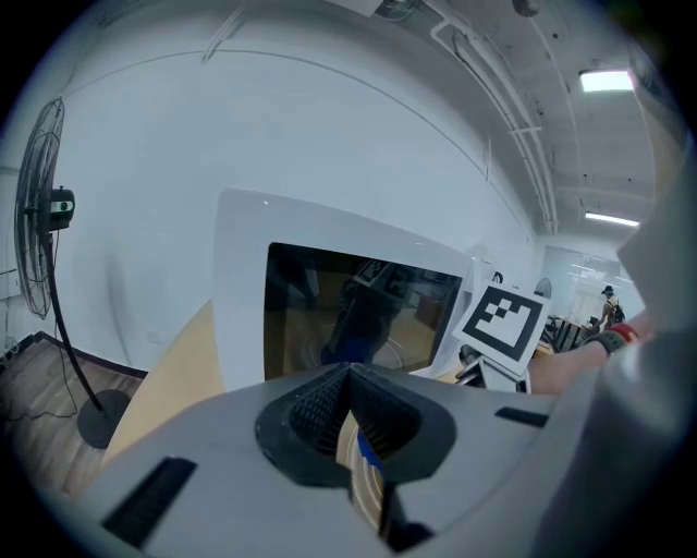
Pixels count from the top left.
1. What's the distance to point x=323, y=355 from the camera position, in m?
0.168 metres
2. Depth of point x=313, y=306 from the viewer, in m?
0.148 metres
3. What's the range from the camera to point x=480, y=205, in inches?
55.2 inches
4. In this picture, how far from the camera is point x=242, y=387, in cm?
13.4 centimetres
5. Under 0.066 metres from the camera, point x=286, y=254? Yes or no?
no
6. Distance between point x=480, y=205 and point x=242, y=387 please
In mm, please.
2186 millimetres
